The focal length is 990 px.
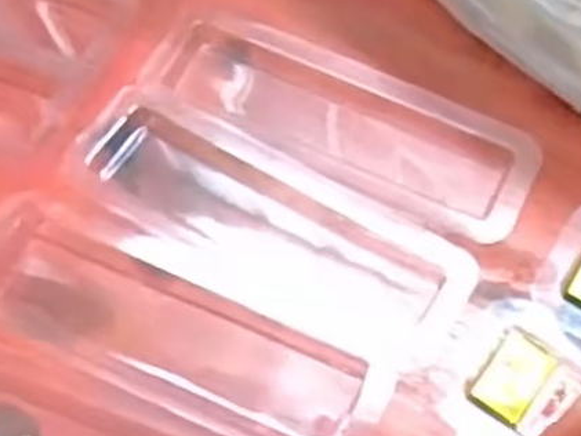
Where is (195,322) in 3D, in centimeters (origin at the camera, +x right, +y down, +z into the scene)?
(-3.0, 3.3, 31.4)

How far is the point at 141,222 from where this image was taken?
1.076ft

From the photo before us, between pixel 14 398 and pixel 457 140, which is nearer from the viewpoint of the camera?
pixel 14 398

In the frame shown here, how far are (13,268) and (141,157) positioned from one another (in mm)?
56

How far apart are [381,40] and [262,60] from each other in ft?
0.146

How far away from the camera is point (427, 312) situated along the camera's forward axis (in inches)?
12.29

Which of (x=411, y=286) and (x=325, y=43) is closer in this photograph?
(x=411, y=286)

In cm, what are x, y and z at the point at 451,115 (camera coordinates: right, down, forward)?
(5.6, -3.6, 34.5)

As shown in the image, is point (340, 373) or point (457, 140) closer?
point (340, 373)

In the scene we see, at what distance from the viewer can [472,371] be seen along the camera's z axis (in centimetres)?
30.1

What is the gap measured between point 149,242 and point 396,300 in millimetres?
82

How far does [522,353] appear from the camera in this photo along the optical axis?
298 millimetres

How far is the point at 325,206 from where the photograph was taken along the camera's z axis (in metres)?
0.335

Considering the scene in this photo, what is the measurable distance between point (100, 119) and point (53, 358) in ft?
0.282

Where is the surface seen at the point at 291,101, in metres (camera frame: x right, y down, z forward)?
(0.001, -0.041, 0.354)

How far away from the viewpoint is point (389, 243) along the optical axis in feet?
1.071

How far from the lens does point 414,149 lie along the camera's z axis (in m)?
0.341

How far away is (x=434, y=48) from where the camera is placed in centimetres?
36.0

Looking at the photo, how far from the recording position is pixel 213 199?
33.5 centimetres

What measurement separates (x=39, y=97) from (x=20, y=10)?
40 mm

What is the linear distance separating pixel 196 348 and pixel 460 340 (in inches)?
3.23
